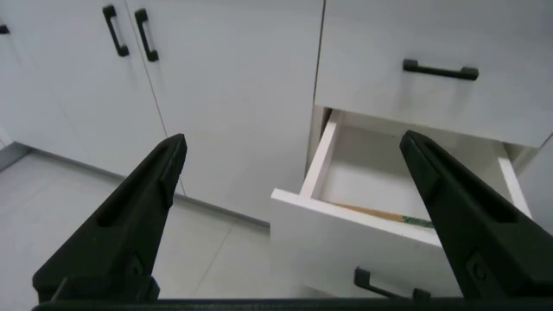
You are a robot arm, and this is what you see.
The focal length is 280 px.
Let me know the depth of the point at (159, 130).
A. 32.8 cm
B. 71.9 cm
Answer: B
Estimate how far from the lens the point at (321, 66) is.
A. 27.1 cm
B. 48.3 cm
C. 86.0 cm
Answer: B
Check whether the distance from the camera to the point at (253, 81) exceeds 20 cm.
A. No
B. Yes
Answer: B
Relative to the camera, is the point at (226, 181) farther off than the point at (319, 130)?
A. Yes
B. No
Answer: A
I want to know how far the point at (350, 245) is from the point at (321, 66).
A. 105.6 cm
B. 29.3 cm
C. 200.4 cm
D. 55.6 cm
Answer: B
